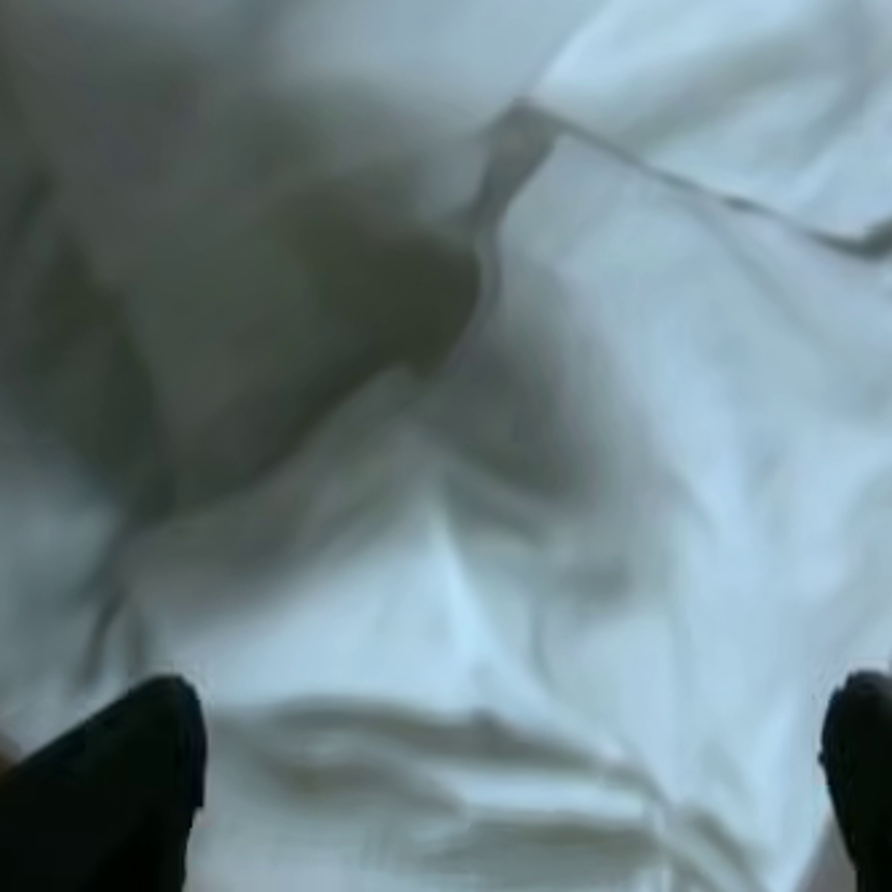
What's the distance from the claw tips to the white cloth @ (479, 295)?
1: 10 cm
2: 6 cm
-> 1
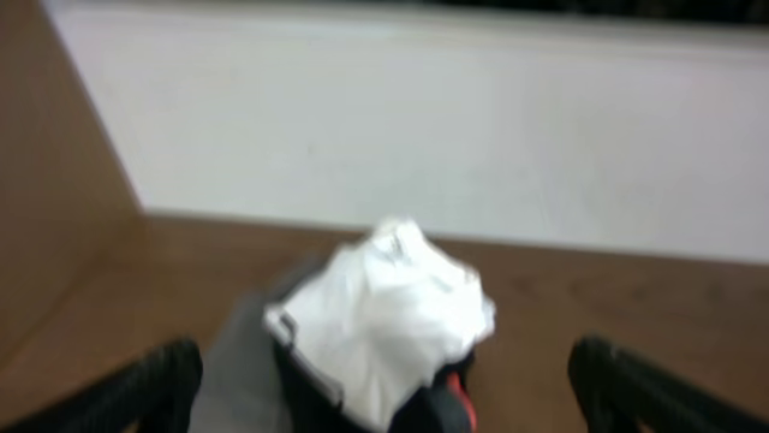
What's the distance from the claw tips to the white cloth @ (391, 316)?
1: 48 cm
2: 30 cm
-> 2
